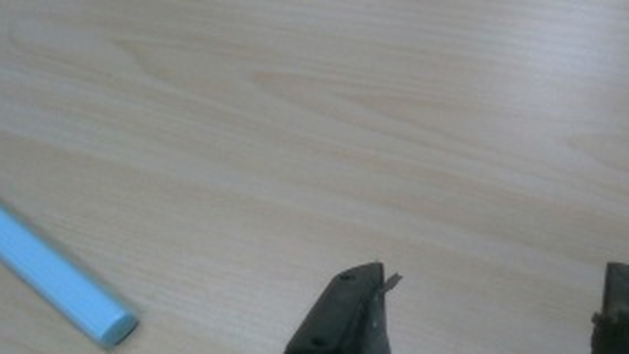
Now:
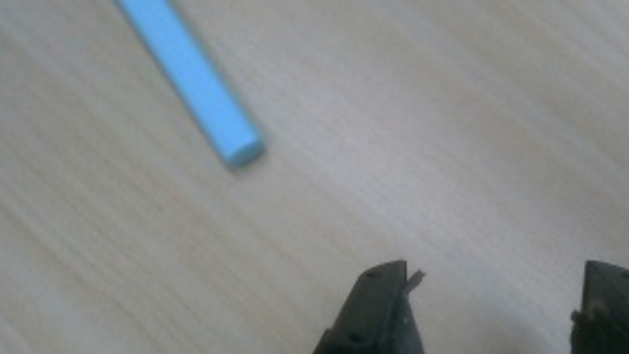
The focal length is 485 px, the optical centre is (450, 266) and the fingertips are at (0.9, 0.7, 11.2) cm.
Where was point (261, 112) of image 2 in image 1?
[130, 293]
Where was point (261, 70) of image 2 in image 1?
[126, 261]
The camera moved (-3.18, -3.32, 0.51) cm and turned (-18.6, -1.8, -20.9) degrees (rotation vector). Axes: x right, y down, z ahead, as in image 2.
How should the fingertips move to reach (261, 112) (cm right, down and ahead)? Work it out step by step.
Match in image 1: (130, 293)
Lens distortion: small
With the camera's turn undone = (130, 293) rotated by (18.6, 1.8, 20.9) degrees = (170, 14)
Parallax in y = 14 - 112 = -98 px
Pixels from centre = 14 - 266 = -252 px
Depth = (focal length * move down - pixels from centre * move ahead) / parallax = (485 * (-3.32) - (-252) * 0.51) / (-98) = (-1610.2 - (-128.52)) / (-98) = -1481.68 / (-98) = 15.1 cm
Right of the camera = (x - centre x) * depth / focal length = (261 - 450) * 15.1 / 485 = -5.9 cm
Down from the camera = (y - centre y) * depth / focal length = (112 - 266) * 15.1 / 485 = -4.8 cm
From the fingertips = (right, down, depth) - fingertips = (-5.9, -4.8, 15.1) - (0.9, 0.7, 11.2) = (-6.8, -5.5, 3.9) cm
Is that point where the fingertips would close? no
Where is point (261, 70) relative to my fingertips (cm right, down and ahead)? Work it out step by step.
Match in image 1: (126, 261)
Lens distortion: small
With the camera's turn undone = (126, 261) rotated by (18.6, 1.8, 20.9) degrees = (171, -24)
Parallax in y = -24 - 70 = -94 px
Pixels from centre = -24 - 266 = -290 px
Depth = (focal length * move down - pixels from centre * move ahead) / parallax = (485 * (-3.32) - (-290) * 0.51) / (-94) = (-1610.2 - (-147.9)) / (-94) = -1462.3 / (-94) = 15.6 cm
Right of the camera = (x - centre x) * depth / focal length = (261 - 450) * 15.6 / 485 = -6.1 cm
Down from the camera = (y - centre y) * depth / focal length = (70 - 266) * 15.6 / 485 = -6.3 cm
From the fingertips = (right, down, depth) - fingertips = (-6.1, -6.3, 15.6) - (0.9, 0.7, 11.2) = (-7.0, -7.0, 4.4) cm
Is that point where the fingertips would close? no
